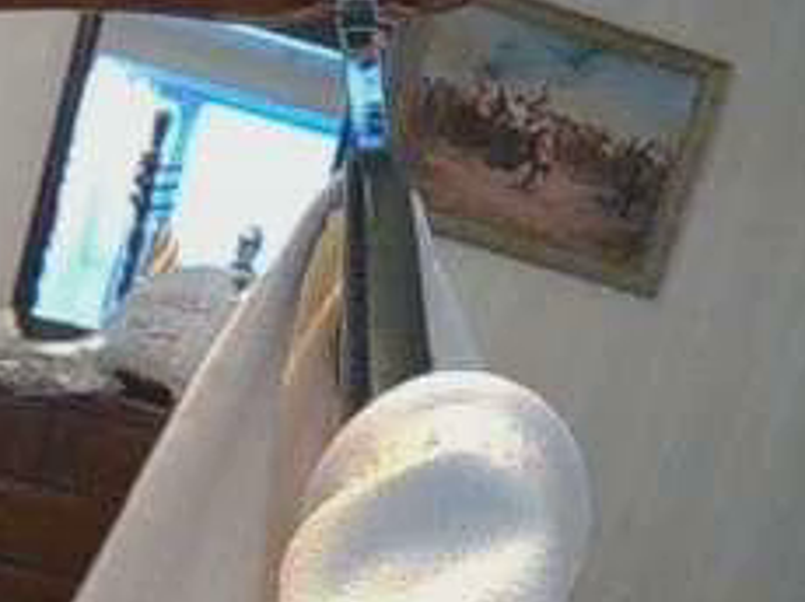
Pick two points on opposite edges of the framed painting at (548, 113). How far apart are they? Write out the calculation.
True span ≈ 59.8 cm
Endpoints: (504, 250), (580, 17)
Span in the image = √((580 - 504)² + (250 - 17)²) = 245 px
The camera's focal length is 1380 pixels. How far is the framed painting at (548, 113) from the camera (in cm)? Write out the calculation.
Distance from the camera = focal length × true span / span in the image = 1380 × 59.8 / 245 = 336.8 cm
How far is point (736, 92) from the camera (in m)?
3.466
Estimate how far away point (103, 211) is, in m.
3.273
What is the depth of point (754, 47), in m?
3.454
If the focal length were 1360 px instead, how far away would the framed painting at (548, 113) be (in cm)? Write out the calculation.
Distance from the camera = focal length × true span / span in the image = 1360 × 59.8 / 245 = 332.0 cm
